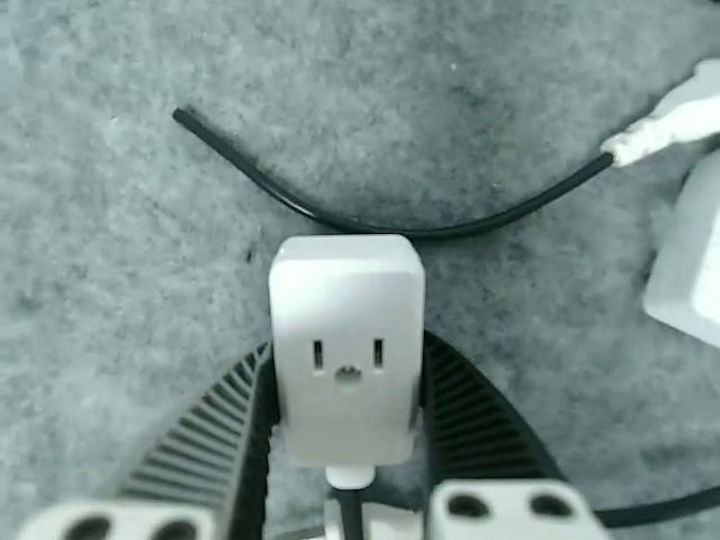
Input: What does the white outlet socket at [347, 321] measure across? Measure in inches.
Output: about 1.2 inches
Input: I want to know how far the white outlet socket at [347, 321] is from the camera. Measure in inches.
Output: about 4.1 inches
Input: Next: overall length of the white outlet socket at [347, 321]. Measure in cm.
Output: about 5.2 centimetres
